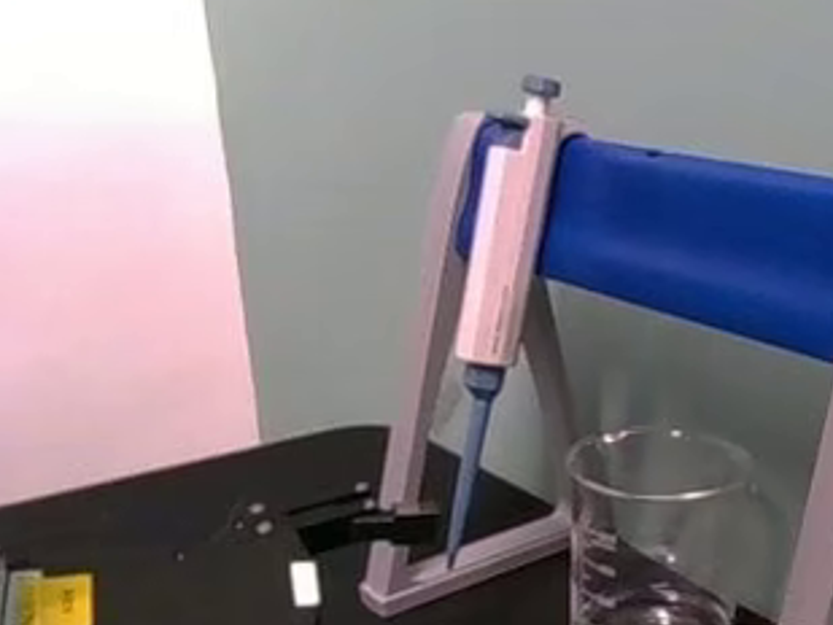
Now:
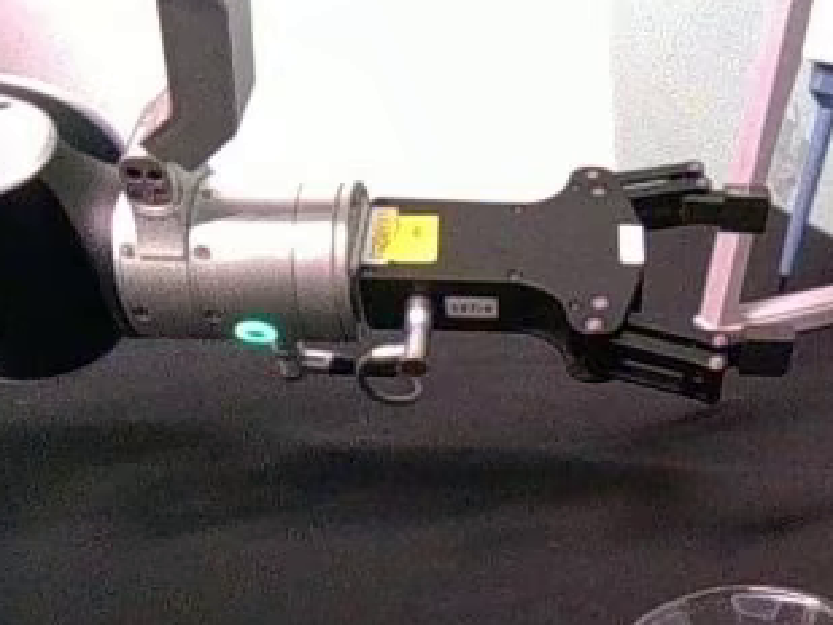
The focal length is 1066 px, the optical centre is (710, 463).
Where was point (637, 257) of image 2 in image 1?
[312, 596]
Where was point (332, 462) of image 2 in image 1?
out of view
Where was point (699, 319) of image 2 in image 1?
[366, 588]
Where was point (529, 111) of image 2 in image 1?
[158, 345]
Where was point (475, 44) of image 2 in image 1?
[93, 281]
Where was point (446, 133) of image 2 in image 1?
[61, 372]
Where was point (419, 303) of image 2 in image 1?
out of view
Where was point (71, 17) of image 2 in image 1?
out of view
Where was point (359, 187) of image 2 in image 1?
out of view
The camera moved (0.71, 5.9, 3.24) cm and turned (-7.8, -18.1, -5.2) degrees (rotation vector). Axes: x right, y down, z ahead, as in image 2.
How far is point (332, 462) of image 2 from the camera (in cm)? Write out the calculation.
In image 1: out of view, so can't triangulate
Depth ≈ 49.7 cm
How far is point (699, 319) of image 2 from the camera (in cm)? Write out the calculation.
In image 1: (366, 588)
Lens distortion: small
Corrected for the turn = (366, 588) rotated by (7.8, 18.1, 5.2) degrees = (712, 424)
Shift in y = 424 - 319 = 105 px
Pixels from centre = 424 - 463 = -39 px
Depth = (focal length × move down - pixels from centre × move ahead) / shift = (1066 × 5.9 - (-39) × 3.24) / 105 = (6289.4 - (-126.36)) / 105 = 6415.76 / 105 = 61.1 cm
